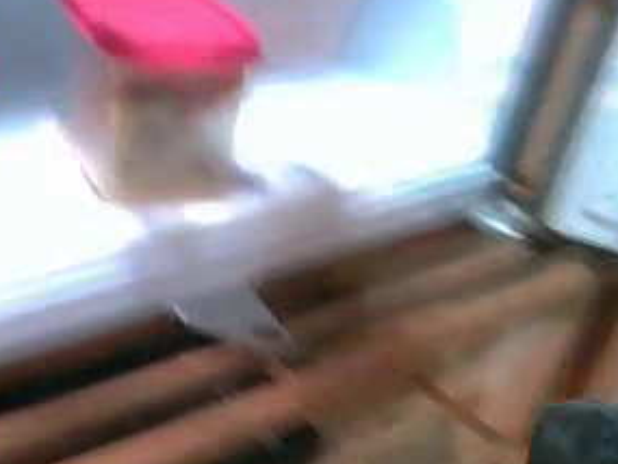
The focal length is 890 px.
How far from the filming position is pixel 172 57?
0.342m

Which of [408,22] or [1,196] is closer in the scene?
[1,196]

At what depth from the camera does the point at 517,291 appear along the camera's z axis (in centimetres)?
50.4

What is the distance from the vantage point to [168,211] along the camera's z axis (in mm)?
350

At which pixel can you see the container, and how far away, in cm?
(152, 74), 34.2 cm

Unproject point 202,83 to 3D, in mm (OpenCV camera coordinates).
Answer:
(-43, -59, 360)

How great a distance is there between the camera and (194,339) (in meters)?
0.385

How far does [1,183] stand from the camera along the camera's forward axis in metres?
0.333

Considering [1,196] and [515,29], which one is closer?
[1,196]

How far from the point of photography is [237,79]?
37.1 centimetres

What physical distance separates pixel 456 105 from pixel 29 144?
0.229 meters

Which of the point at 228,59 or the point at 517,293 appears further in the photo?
the point at 517,293

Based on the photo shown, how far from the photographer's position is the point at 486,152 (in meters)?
0.477

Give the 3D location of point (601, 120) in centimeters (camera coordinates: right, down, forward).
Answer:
(13.5, -5.1, 43.9)

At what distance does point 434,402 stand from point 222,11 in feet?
0.945

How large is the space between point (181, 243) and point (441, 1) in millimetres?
222

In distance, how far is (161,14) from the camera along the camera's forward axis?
14.31 inches

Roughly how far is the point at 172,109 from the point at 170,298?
0.076m
